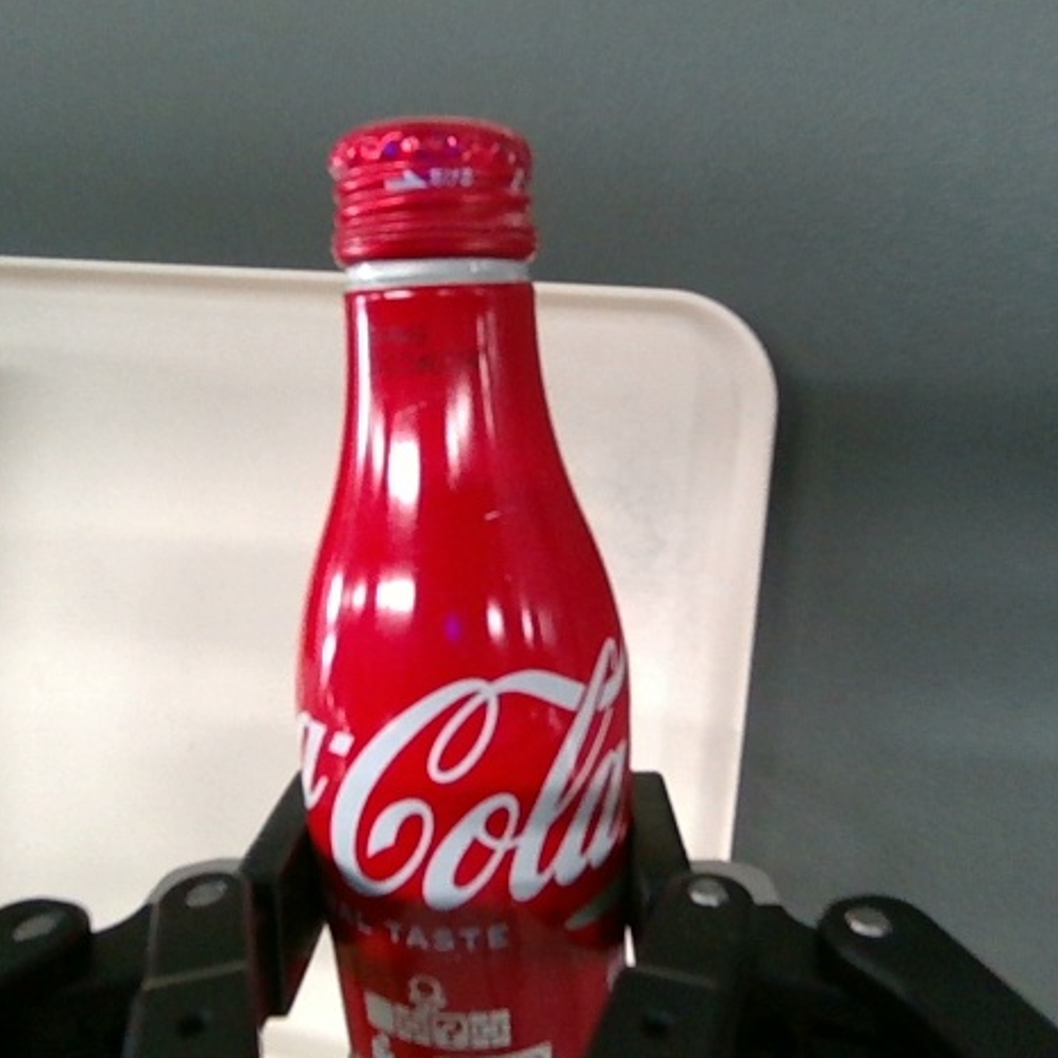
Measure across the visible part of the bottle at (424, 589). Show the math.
Real size ≈ 4.0 cm
Opposite edges: (309, 592), (608, 585)
Size in pixels = √((608 − 309)² + (592 − 585)²) = 299 px
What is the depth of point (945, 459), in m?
0.269
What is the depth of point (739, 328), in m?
0.269
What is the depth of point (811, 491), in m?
0.275
